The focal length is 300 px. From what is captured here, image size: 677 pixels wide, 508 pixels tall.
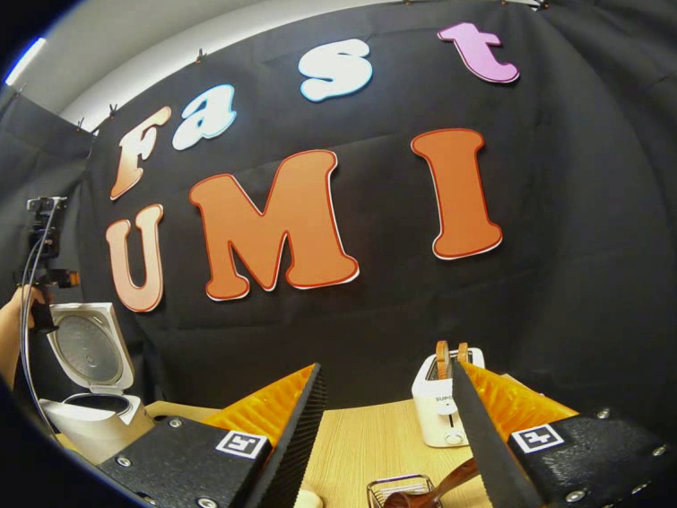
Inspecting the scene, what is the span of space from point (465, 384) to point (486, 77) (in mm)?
676

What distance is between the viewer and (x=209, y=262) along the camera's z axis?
0.531m

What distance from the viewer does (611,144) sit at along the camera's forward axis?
412 millimetres

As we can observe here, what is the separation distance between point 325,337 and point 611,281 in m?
0.657

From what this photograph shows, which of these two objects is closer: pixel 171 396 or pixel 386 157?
pixel 386 157

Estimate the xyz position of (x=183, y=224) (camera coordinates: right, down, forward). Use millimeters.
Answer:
(-330, -64, 543)

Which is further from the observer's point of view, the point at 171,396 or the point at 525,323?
the point at 171,396

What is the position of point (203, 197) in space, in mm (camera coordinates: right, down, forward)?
(-275, -124, 526)

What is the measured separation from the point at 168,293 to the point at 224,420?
22.81 inches

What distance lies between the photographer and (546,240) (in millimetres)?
465

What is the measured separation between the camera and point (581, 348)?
0.468 metres

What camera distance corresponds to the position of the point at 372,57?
49.7cm

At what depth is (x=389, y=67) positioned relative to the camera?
493 millimetres

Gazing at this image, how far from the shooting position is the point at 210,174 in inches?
20.92

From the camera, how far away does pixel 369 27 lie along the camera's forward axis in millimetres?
507

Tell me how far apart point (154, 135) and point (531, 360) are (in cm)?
110.2

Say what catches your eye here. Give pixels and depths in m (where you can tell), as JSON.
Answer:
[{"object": "rice cooker", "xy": [90, 399]}, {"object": "wooden table", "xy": [360, 448], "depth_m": 0.457}]
